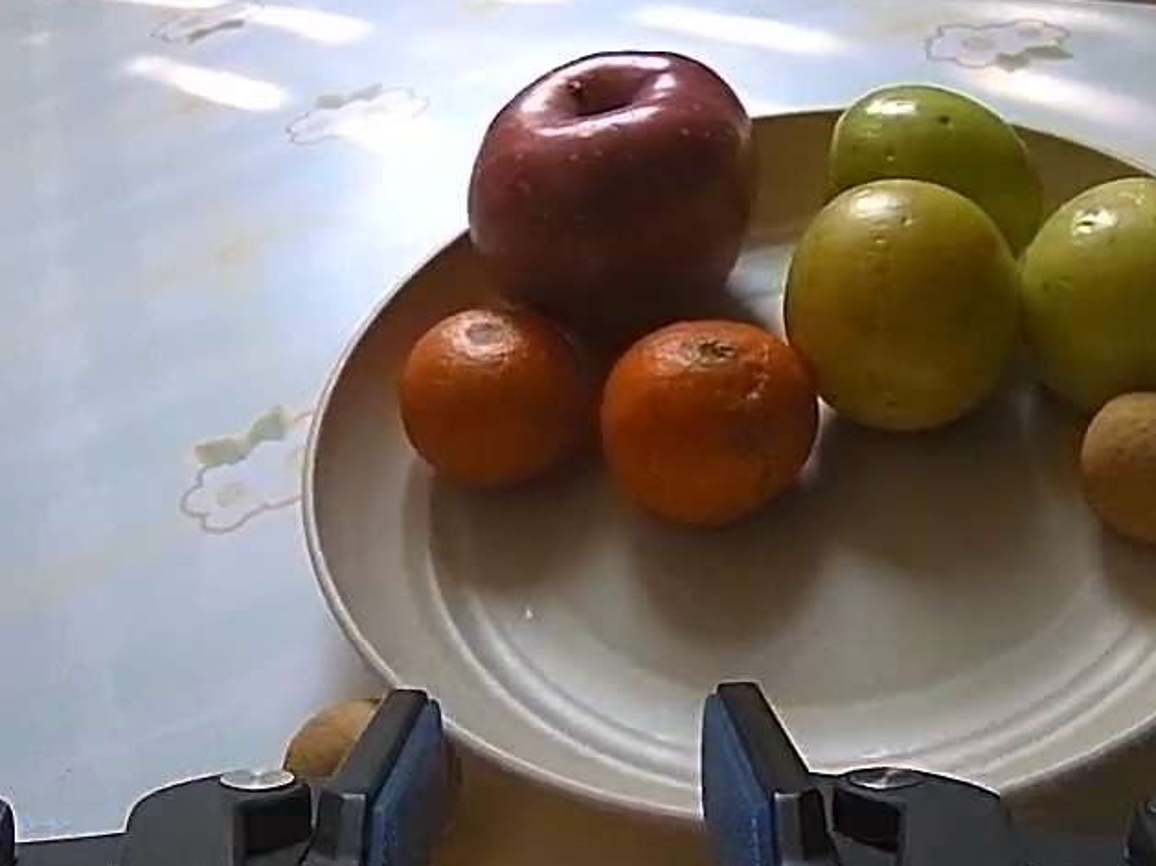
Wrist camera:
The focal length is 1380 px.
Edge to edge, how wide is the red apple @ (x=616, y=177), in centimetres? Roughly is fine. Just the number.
6

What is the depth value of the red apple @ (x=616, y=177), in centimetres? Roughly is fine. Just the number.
27

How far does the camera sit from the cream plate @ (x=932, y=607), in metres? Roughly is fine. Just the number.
0.24

